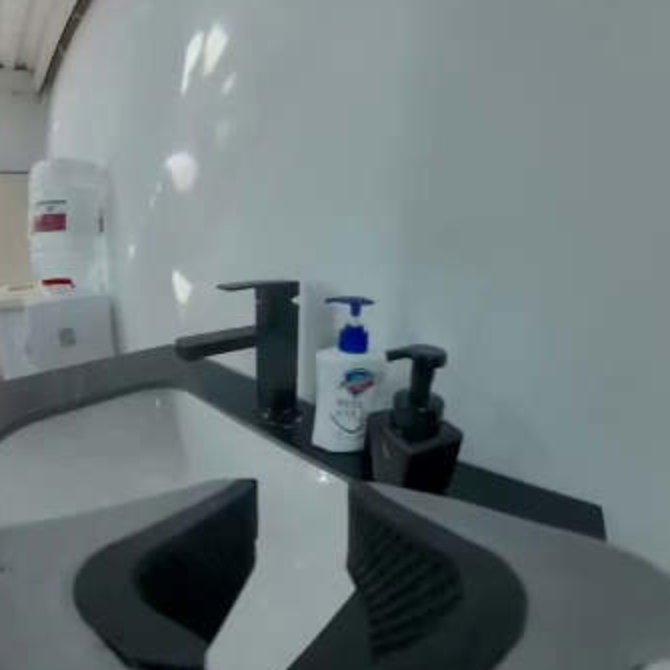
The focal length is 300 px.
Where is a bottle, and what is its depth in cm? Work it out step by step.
Pixel: (347, 373)
Edge pixels: (316, 372), (380, 375)
Span in pixels = sqrt((380 - 316)^2 + (375 - 372)^2) = 64 px
Physical span ≈ 6.5 cm
Depth = focal length * physical span / span in pixels = 300 * 6.5 / 64 = 30.5 cm
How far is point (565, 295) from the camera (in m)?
0.219
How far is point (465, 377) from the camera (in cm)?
29.3
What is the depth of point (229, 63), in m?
0.443
